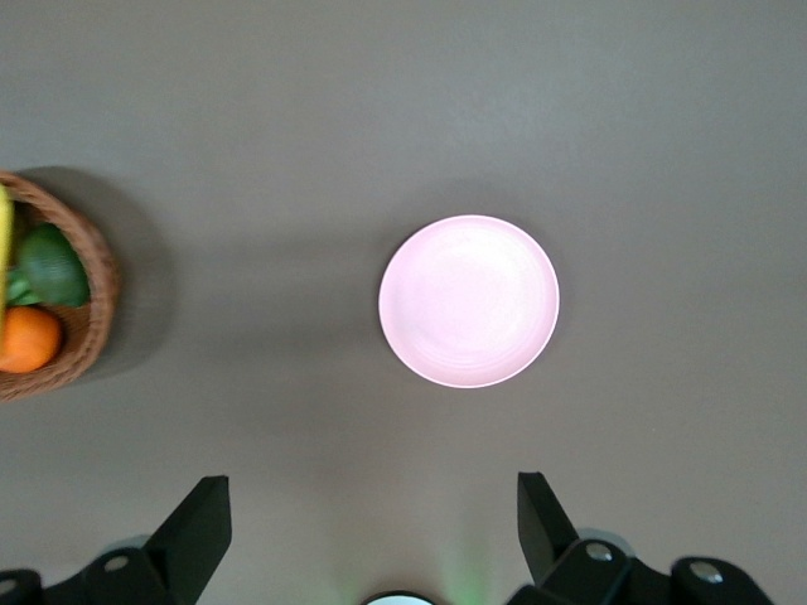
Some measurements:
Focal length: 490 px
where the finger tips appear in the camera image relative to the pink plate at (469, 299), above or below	Below.
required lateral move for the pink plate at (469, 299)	Right.
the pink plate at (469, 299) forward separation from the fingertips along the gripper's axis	16 in.
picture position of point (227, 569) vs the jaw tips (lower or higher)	Lower.
